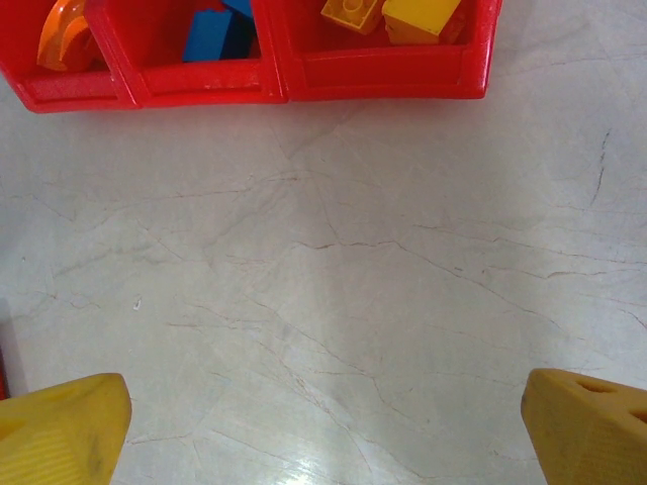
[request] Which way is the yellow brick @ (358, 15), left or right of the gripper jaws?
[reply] For the yellow brick @ (358, 15), it's right.
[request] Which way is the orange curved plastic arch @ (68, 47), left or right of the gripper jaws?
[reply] For the orange curved plastic arch @ (68, 47), it's left.
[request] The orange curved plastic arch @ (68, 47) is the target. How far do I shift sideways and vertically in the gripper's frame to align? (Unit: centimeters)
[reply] Aligning the claw with the orange curved plastic arch @ (68, 47) in the gripper frame takes 20.6 centimeters left and 7.4 centimeters up.
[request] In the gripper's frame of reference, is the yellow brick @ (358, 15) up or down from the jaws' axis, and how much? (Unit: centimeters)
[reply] For the arm to point straight at the yellow brick @ (358, 15), its up/down shift in the gripper's own frame is 9.2 centimeters up.
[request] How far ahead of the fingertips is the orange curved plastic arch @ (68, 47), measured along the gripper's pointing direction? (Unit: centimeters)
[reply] 28.8 centimeters ahead.
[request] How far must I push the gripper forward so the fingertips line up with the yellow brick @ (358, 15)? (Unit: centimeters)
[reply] 23.0 centimeters in the pointing direction.
